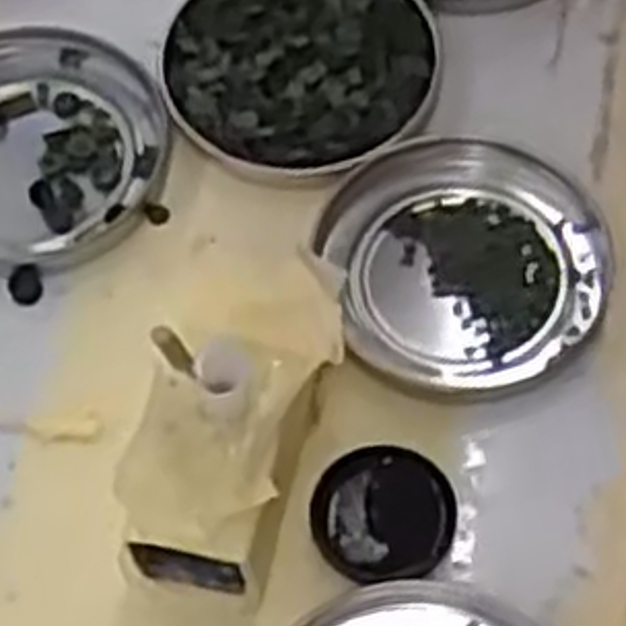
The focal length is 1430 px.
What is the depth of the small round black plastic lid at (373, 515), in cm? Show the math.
Endpoints: (308, 515), (458, 515)
Actual span: about 3.7 cm
Span in the image = 458 - 308 = 150 px
Depth = focal length * actual span / span in the image = 1430 * 3.7 / 150 = 35.3 cm
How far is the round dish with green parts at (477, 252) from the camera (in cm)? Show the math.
Endpoints: (309, 252), (611, 252)
Actual span: about 8.2 cm
Span in the image = 611 - 309 = 302 px
Depth = focal length * actual span / span in the image = 1430 * 8.2 / 302 = 38.8 cm
